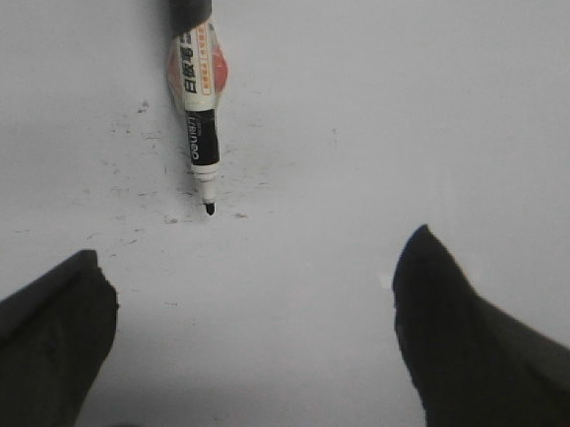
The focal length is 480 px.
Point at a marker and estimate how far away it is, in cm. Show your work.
Location: (197, 65)
Opposite edges: (171, 88), (222, 89)
Span in pixels = sqrt((222 - 171)^2 + (89 - 88)^2) = 51 px
Actual span ≈ 2.5 cm
Distance = focal length * actual span / span in pixels = 480 * 2.5 / 51 = 23.5 cm
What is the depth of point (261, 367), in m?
0.321
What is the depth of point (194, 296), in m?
0.296
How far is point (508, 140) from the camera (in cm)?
26.4
